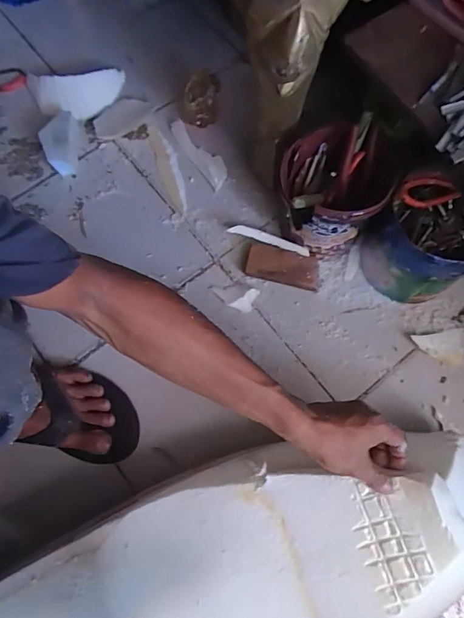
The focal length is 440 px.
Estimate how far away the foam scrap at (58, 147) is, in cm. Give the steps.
Endpoints: (62, 111), (62, 176)
Physical size ≈ 10.7 cm
Apparent size = 176 - 111 = 65 px
Distance from the camera = focal length * physical size / apparent size = 440 * 10.7 / 65 = 72.4 cm
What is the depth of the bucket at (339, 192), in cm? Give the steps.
Endpoints: (337, 122), (337, 252)
Physical size ≈ 18.9 cm
Apparent size = 252 - 122 = 130 px
Distance from the camera = focal length * physical size / apparent size = 440 * 18.9 / 130 = 64.0 cm
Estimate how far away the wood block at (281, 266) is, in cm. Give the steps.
Endpoints: (246, 258), (318, 275)
Physical size ≈ 11.4 cm
Apparent size = sqrt((318 - 246)^2 + (275 - 258)^2) = 74 px
Distance from the camera = focal length * physical size / apparent size = 440 * 11.4 / 74 = 67.8 cm
